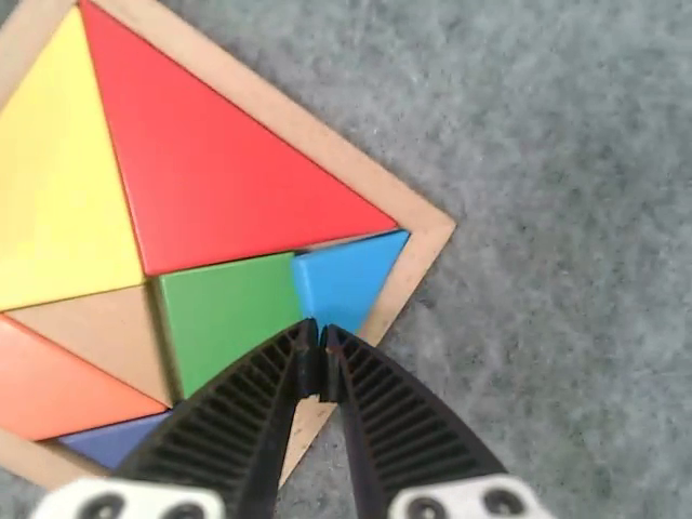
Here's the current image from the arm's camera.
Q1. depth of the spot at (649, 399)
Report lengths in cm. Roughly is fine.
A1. 17 centimeters

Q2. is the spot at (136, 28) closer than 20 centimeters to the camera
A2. Yes

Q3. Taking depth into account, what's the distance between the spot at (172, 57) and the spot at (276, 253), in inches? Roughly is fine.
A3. 2 inches

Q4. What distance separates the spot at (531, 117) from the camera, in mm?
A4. 152 millimeters

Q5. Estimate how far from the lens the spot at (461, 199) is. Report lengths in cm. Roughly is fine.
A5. 15 centimeters

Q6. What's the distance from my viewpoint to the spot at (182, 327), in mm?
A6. 136 millimeters

